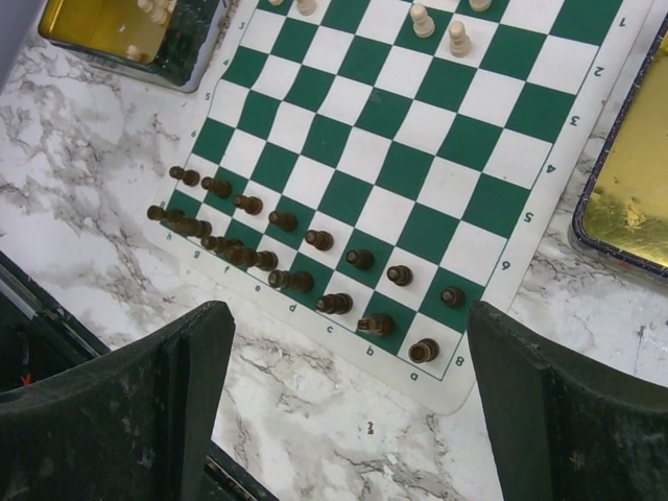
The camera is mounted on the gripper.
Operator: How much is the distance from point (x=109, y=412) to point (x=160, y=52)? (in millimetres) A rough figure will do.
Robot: 389 millimetres.
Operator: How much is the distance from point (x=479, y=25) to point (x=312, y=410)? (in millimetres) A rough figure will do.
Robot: 324 millimetres.
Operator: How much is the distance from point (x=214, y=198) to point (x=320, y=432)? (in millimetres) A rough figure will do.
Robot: 223 millimetres.
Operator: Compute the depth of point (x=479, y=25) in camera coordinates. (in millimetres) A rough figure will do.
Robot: 338 millimetres.
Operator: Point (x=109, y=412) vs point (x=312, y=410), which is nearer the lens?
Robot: Point (x=109, y=412).
